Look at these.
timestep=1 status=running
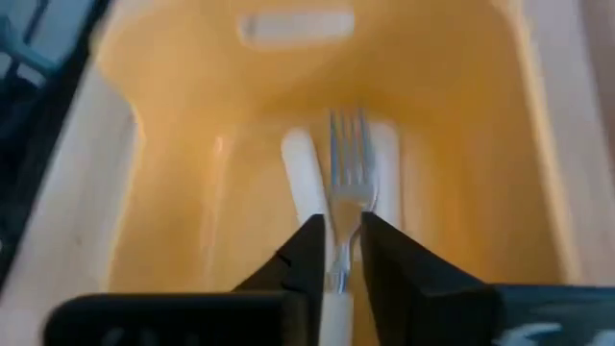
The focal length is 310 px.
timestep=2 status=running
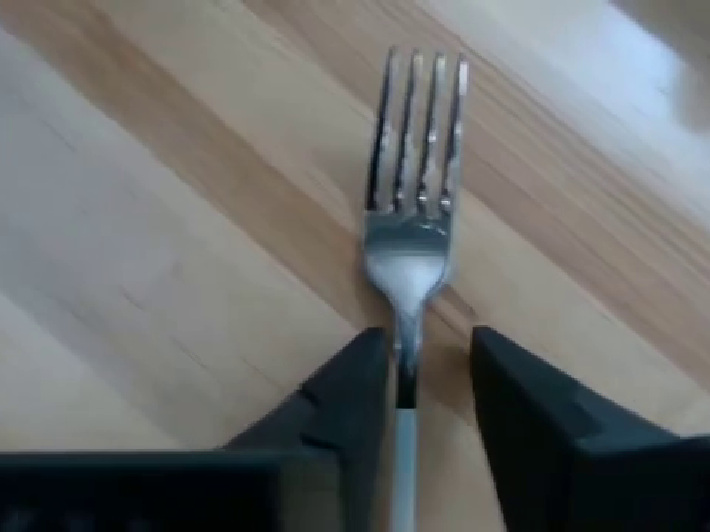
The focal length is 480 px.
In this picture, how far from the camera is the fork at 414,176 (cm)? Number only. 10.9
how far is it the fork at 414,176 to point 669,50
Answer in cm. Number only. 8.0
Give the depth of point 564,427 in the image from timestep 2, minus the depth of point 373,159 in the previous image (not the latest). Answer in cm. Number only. -8.3
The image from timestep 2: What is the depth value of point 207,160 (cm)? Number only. 11.0
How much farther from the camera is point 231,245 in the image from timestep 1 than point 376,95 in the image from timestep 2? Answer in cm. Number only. 3.8
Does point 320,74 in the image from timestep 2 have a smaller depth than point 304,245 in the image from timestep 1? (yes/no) no
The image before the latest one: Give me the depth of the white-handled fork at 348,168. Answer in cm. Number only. 14.3
